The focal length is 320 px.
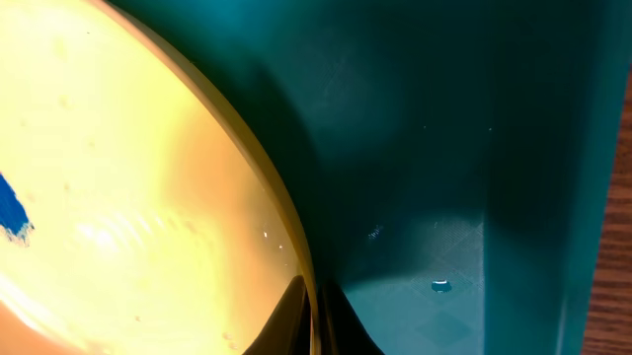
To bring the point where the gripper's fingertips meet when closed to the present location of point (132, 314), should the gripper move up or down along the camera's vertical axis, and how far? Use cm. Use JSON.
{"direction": "down", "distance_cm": 2.1}

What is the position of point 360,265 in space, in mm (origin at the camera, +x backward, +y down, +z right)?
(-95, 26, 14)

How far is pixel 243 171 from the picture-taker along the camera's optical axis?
9.0 centimetres

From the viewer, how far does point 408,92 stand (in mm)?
72

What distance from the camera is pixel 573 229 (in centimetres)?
7.5

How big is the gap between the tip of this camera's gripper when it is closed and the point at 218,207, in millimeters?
38

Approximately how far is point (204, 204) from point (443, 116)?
7.2 centimetres

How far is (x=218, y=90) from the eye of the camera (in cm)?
8.3

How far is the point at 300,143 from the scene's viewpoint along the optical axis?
8.3 cm

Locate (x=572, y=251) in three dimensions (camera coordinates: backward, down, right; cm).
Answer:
(-7.7, 1.8, 6.3)

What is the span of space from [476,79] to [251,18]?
52mm

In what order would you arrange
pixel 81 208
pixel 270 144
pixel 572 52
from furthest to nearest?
pixel 81 208 > pixel 270 144 > pixel 572 52

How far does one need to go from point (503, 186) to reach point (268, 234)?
0.209 ft

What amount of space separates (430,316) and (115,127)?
11.0 cm

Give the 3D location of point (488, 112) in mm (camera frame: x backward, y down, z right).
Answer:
(-70, -14, 38)

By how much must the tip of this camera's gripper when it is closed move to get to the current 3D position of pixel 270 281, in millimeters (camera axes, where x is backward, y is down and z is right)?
(-8, -1, -14)

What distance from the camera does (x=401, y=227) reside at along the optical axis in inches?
3.39

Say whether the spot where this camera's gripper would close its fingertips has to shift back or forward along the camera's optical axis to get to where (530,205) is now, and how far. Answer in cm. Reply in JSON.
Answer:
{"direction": "back", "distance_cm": 2.0}

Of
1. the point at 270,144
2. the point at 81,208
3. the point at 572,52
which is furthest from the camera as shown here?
the point at 81,208

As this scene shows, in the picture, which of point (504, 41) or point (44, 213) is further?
point (44, 213)

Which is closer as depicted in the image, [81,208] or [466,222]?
[466,222]

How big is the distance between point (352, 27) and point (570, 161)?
5.6cm

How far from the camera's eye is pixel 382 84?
7.3 centimetres

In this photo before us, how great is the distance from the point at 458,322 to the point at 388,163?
0.06 meters

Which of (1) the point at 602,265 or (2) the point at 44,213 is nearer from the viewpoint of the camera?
(1) the point at 602,265

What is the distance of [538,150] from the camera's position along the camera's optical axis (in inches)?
2.75

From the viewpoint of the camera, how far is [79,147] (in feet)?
0.34
